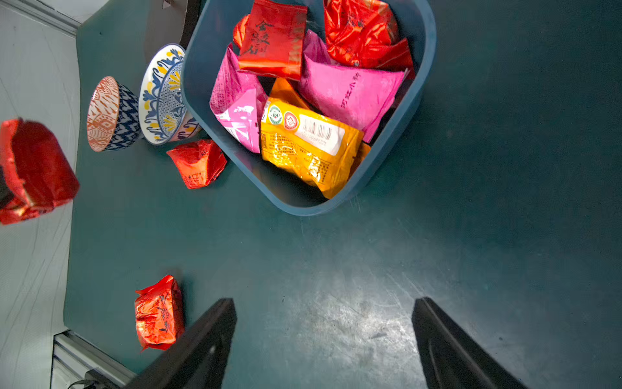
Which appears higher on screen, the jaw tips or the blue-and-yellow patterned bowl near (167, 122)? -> The blue-and-yellow patterned bowl near (167, 122)
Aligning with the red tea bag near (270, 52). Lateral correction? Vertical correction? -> 41 millimeters to the left / 106 millimeters up
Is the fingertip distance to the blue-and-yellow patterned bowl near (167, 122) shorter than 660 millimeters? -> Yes
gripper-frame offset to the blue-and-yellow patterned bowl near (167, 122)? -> 218 millimeters to the left / 30 millimeters up / 265 millimeters forward
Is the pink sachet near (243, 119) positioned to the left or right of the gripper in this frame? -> Left
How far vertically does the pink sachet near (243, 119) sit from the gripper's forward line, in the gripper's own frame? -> 54 millimeters up
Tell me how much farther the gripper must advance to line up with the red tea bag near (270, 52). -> 173 millimeters
